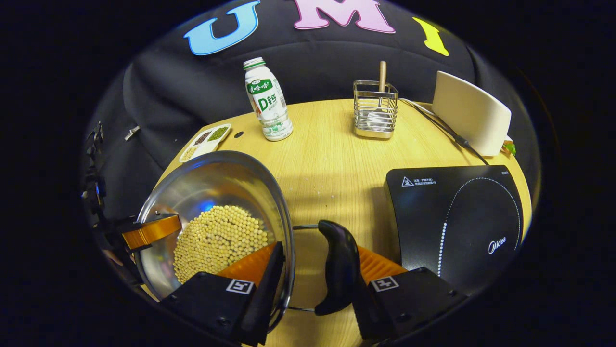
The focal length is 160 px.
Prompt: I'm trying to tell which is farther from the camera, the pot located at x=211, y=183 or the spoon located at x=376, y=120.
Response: The spoon is deeper.

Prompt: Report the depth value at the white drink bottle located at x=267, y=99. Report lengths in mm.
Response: About 232 mm from the camera.

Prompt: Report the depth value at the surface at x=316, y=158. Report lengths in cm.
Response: Close to 24.7 cm.

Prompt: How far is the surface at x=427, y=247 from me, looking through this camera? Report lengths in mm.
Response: It's roughly 84 mm from the lens.

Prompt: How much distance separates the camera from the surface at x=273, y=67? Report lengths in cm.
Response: The surface at x=273, y=67 sits about 40.4 cm away.

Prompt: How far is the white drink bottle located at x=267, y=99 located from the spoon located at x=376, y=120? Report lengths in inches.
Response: The distance is about 7.7 in.

